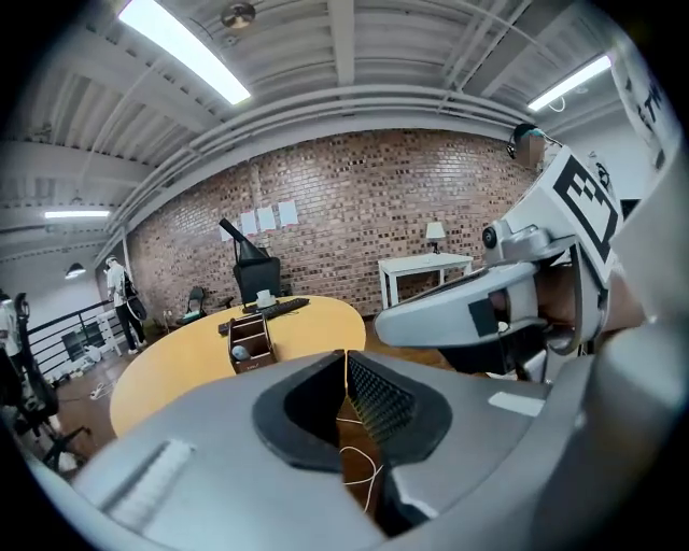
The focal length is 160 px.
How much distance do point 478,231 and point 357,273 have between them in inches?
68.23

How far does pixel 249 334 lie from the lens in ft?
1.323

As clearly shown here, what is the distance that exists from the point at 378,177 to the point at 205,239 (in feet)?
8.263

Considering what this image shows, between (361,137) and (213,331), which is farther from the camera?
(361,137)

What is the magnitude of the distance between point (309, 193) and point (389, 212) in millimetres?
962

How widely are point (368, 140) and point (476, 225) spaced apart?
176.1cm

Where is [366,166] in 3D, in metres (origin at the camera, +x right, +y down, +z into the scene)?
(0.261, -1.262, 1.701)

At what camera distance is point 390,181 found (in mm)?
1724

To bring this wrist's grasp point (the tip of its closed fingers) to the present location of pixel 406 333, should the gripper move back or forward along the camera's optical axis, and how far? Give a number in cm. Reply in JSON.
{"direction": "back", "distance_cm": 1.9}

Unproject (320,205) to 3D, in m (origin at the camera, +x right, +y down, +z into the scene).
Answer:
(-0.281, -0.798, 1.801)

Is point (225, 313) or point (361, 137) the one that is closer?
point (225, 313)

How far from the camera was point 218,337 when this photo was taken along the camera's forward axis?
55.0 centimetres

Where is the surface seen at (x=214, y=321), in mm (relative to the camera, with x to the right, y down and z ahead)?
(-714, 265, 737)

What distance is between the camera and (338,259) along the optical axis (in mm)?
1913

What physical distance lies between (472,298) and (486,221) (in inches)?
102.67

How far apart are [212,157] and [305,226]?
6.131 feet

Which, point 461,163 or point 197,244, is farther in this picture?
point 197,244

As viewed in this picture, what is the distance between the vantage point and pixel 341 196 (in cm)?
177.8

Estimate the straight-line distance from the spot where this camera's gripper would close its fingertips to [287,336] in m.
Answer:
0.488

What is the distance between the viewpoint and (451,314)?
0.077 meters

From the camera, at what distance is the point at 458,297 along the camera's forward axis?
75mm

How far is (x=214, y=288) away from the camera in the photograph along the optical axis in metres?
2.052

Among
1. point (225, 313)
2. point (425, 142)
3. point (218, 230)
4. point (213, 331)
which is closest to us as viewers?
point (213, 331)

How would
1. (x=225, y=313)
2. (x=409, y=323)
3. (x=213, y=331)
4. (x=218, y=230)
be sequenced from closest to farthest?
1. (x=409, y=323)
2. (x=213, y=331)
3. (x=225, y=313)
4. (x=218, y=230)

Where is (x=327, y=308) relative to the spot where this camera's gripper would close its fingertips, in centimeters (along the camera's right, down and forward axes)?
(-8.4, 10.8, 62.1)

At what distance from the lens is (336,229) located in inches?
72.81

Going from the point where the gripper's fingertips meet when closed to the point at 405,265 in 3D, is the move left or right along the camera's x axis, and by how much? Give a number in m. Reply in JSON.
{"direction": "right", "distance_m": 0.558}
